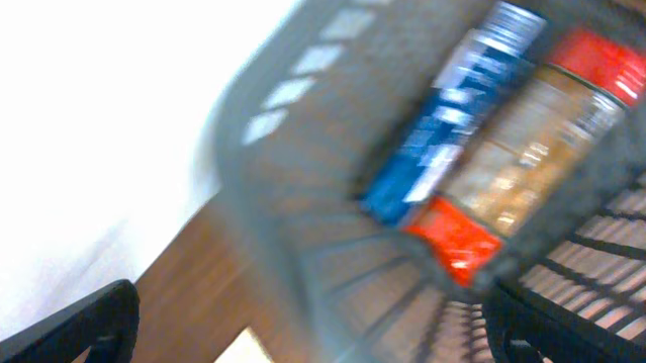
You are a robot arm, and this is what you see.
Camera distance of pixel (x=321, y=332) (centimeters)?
about 19.4 centimeters

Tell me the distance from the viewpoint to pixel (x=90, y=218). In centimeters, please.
about 46.3 centimeters

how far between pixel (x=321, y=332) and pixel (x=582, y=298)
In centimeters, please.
about 32.6 centimeters

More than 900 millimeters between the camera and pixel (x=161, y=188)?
no

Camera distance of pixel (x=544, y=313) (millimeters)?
about 69 millimeters

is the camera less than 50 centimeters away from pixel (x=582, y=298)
yes

